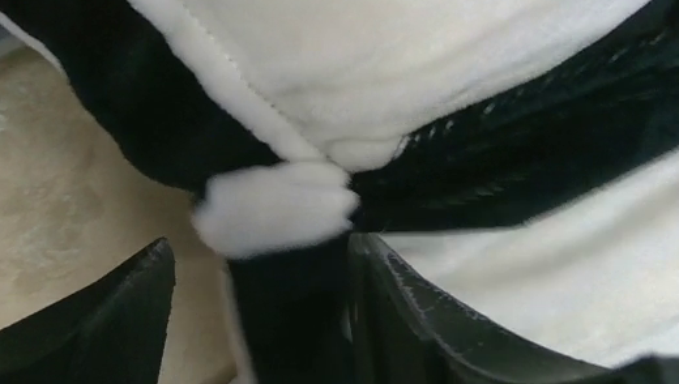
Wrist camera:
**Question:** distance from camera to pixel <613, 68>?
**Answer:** 7.2 in

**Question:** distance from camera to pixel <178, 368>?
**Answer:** 11.6 in

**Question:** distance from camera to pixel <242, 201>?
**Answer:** 6.3 in

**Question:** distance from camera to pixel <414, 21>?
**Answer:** 6.3 in

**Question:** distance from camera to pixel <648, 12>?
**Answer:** 7.4 in

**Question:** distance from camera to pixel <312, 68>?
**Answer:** 6.3 in

